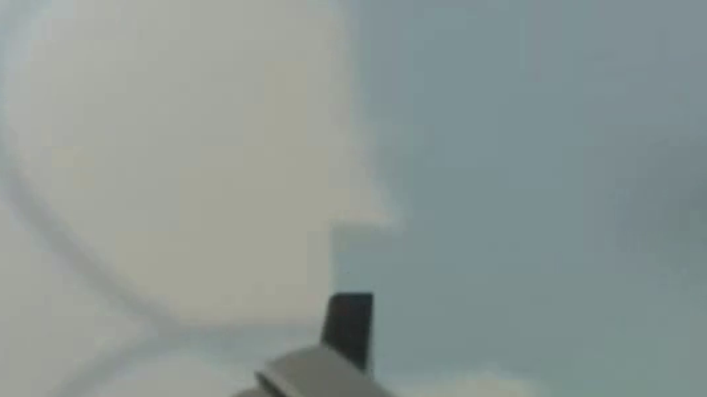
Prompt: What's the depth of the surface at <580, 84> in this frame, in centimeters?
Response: 17.8 cm.

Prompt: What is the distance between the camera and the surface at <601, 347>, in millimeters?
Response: 202 mm.

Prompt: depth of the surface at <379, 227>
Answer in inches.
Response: 8.1 in.

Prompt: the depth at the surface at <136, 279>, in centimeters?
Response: 23.4 cm.

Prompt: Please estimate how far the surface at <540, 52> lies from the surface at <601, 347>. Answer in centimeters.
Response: 6.6 cm.

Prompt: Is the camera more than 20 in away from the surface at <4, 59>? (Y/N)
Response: N.

